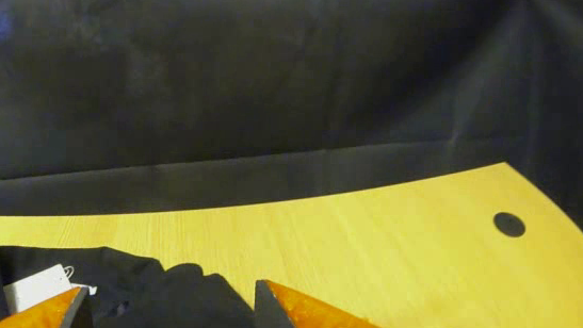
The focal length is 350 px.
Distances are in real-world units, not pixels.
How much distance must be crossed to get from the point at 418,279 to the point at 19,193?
0.596 meters

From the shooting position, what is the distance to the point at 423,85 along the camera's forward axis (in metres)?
0.611

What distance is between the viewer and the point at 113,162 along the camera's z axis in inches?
19.47

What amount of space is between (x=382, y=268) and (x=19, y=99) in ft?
1.767

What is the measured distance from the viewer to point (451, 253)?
1.098ft

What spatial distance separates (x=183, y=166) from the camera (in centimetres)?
53.8

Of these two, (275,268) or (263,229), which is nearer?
(275,268)

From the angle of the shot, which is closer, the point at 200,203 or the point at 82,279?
the point at 82,279

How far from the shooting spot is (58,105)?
0.425m

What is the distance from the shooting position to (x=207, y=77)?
0.485 m

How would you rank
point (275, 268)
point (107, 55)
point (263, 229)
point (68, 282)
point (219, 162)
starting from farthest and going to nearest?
point (219, 162) → point (107, 55) → point (263, 229) → point (275, 268) → point (68, 282)

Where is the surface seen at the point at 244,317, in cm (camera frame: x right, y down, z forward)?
(-2.7, 13.3, 24.6)

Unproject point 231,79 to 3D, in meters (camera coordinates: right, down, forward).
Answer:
(-0.081, -0.141, 0.498)

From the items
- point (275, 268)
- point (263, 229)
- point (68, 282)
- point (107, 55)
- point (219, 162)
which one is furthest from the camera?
point (219, 162)

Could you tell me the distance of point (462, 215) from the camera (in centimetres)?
39.6

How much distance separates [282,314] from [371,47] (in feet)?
1.705

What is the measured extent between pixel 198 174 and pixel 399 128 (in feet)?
1.238

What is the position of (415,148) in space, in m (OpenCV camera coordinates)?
(0.253, -0.035, 0.678)

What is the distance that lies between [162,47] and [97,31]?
3.81 inches

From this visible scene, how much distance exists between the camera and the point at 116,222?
0.354 metres

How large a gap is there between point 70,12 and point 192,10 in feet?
0.565

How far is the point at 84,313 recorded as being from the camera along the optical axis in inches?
4.43

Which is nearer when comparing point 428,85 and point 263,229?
point 263,229
